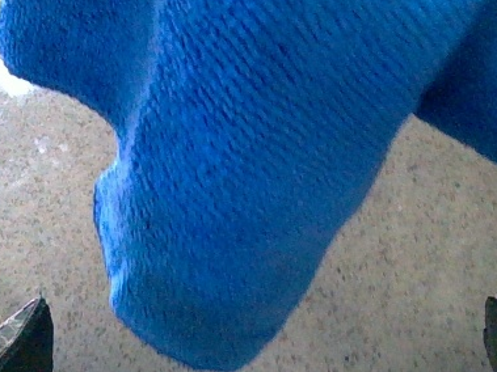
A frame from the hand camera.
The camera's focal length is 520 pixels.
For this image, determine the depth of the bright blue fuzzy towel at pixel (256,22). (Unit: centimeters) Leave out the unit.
6.5

